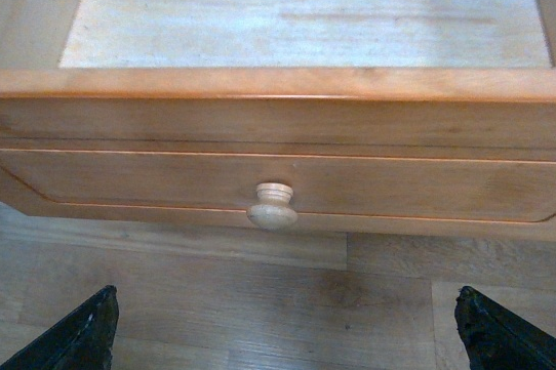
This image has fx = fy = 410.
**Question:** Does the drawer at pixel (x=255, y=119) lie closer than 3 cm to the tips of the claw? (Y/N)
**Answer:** N.

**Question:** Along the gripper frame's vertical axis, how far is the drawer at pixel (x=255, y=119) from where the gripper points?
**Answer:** Up by 2.1 cm.

